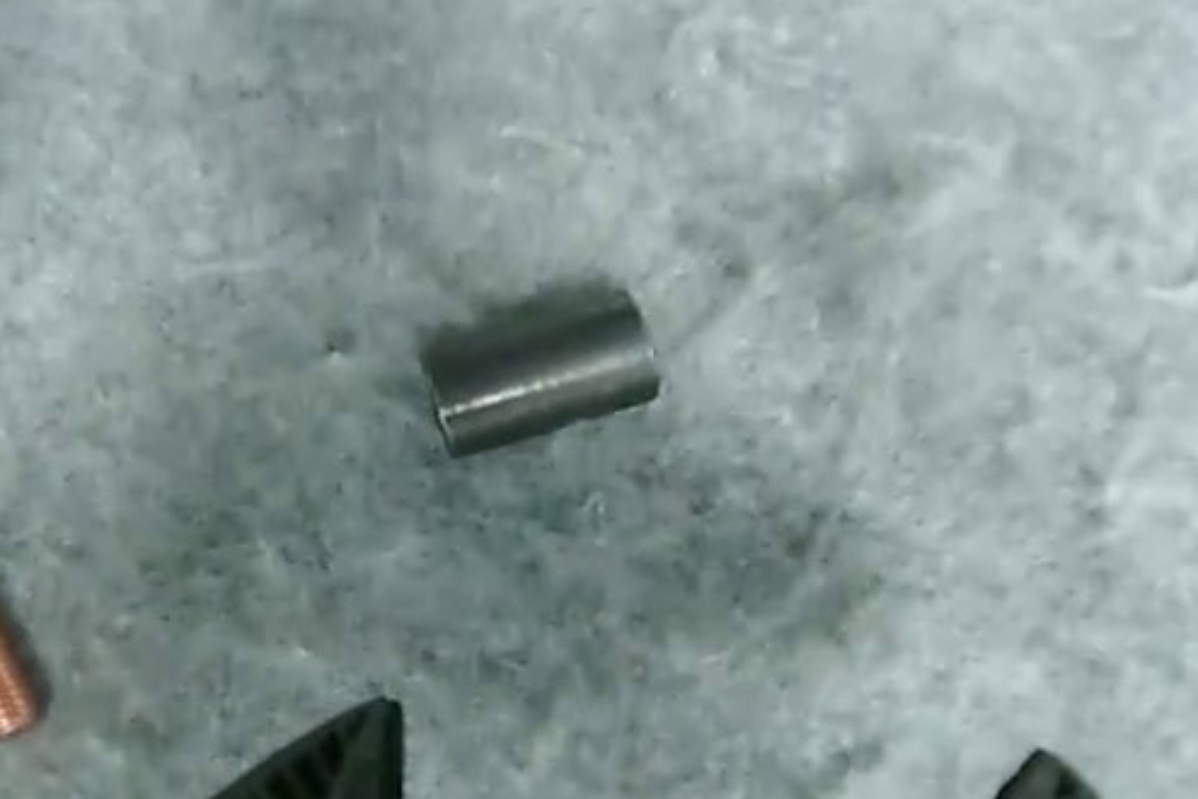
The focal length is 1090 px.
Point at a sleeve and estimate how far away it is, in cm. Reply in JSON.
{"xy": [540, 369], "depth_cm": 16.2}
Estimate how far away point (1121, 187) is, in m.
0.177
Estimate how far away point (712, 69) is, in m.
0.183
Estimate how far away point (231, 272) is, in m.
0.178
